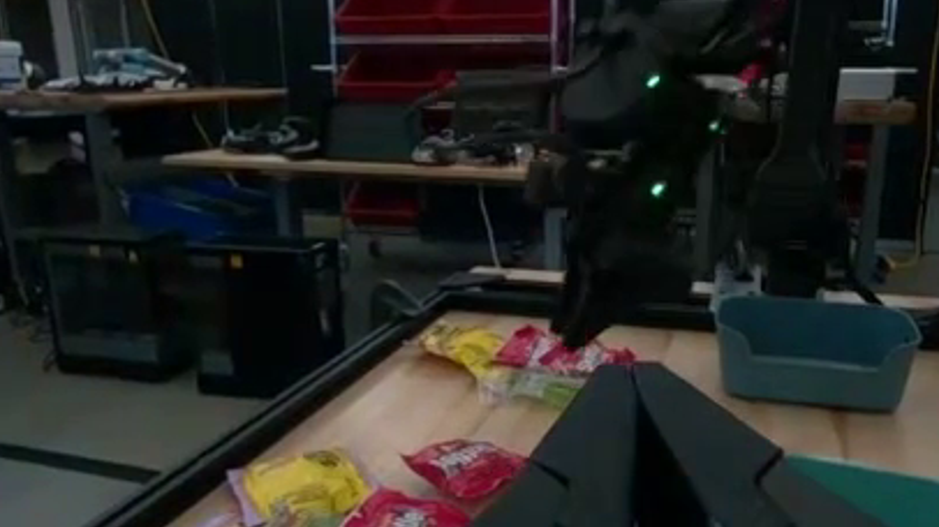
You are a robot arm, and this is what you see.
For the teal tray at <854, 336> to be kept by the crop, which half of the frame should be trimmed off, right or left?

left

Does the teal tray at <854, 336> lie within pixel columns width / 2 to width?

yes

